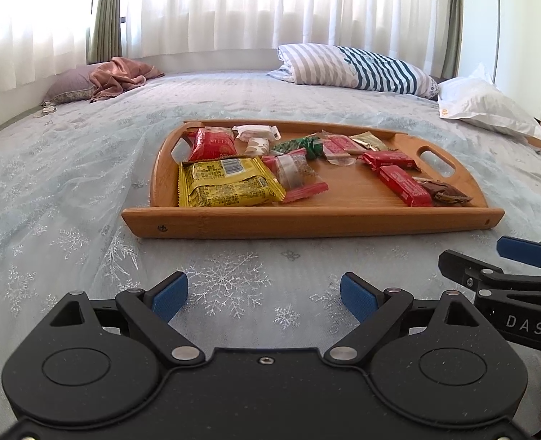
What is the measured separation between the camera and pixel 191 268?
0.173m

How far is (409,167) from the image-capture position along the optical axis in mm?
317

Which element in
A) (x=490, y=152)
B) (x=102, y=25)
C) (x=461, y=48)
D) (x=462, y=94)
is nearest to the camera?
(x=490, y=152)

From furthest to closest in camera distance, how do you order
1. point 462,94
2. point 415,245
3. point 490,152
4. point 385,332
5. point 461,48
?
point 461,48 > point 462,94 > point 490,152 > point 415,245 > point 385,332

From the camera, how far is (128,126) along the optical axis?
406 mm

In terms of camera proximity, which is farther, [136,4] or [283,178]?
[136,4]

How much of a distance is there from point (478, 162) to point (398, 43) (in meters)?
1.497

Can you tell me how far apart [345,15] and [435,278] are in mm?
1725

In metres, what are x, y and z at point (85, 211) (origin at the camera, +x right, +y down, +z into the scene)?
(-0.172, -0.006, 0.208)

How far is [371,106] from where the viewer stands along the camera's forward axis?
78.8cm

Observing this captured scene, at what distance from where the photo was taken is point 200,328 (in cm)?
13.6

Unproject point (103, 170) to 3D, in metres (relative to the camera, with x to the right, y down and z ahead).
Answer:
(-0.198, -0.057, 0.272)

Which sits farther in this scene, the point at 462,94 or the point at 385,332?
the point at 462,94

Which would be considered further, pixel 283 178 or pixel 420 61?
pixel 420 61

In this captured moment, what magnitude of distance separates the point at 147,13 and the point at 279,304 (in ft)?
5.943

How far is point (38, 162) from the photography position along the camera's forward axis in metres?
0.306

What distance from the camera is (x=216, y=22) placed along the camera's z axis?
49.78 inches

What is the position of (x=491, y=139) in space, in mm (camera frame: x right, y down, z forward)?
(741, -261, 642)

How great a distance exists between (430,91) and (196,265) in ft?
5.052

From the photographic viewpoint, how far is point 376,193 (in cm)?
26.1

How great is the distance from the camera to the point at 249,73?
51.43 inches

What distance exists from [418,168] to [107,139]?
0.461m

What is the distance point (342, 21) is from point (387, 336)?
179.2 cm
